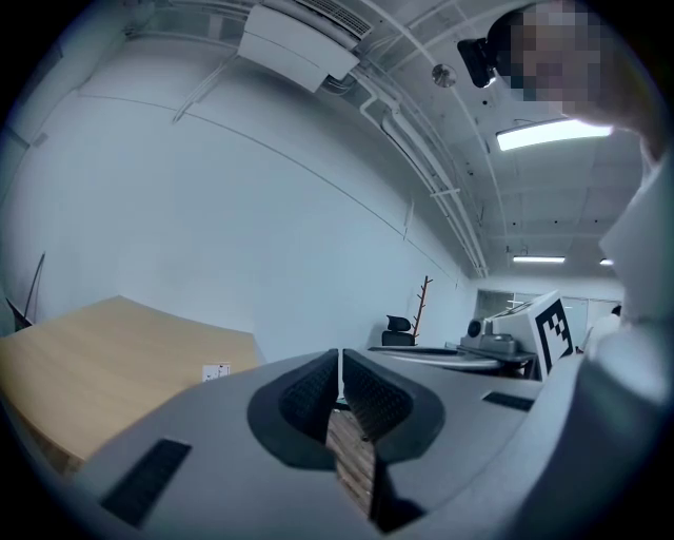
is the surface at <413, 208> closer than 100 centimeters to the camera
No
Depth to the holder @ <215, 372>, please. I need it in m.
0.426 meters
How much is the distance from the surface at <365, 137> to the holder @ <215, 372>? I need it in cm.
241.9 centimeters
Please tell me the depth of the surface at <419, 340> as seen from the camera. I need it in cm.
232.7 centimeters
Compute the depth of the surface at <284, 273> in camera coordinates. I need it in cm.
116.5 centimeters
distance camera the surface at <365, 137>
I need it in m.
1.584 meters
